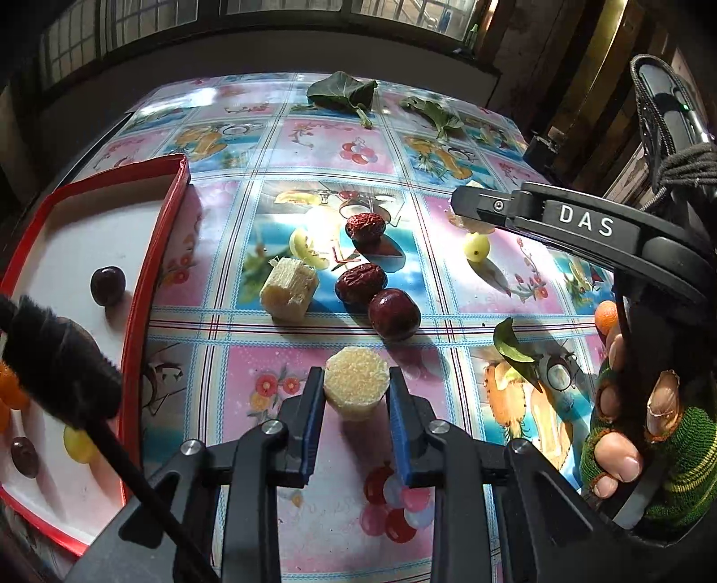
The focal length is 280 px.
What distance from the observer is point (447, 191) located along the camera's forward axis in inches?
10.02

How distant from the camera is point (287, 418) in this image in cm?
8.2

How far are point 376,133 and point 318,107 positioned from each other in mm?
110

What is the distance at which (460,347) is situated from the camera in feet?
0.54

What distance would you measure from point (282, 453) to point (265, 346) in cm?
8.4

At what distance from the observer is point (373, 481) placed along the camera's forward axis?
117 mm

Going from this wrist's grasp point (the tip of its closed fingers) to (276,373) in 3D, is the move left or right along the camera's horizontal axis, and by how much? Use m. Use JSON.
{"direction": "left", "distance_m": 0.042}

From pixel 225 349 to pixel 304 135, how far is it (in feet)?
0.83

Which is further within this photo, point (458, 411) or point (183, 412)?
point (458, 411)

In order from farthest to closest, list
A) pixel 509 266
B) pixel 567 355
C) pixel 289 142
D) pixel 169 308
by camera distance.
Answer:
pixel 289 142 → pixel 509 266 → pixel 567 355 → pixel 169 308

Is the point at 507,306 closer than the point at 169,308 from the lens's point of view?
No

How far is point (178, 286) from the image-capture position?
0.15m

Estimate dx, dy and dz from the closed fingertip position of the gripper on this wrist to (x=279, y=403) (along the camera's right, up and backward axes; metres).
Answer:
(-0.039, -0.016, 0.000)

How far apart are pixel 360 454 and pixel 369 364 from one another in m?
0.05

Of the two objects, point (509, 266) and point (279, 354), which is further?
point (509, 266)

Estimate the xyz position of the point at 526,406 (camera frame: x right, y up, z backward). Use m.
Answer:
(0.115, -0.069, -0.150)

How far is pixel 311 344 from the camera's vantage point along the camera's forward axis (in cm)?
15.1

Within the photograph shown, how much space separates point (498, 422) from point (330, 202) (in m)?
0.20

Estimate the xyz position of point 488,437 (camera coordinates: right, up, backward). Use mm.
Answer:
(79, -80, -137)

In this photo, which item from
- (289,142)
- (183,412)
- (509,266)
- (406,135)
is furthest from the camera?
(406,135)

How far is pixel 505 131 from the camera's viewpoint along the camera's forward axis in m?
0.42

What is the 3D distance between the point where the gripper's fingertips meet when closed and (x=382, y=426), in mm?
33

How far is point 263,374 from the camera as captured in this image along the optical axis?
0.14 m

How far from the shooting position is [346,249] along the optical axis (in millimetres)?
190

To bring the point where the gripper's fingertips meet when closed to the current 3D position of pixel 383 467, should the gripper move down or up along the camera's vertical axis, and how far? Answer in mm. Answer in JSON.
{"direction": "down", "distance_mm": 49}

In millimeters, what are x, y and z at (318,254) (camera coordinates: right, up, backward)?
(-25, 33, -183)

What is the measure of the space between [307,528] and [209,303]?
0.14 m
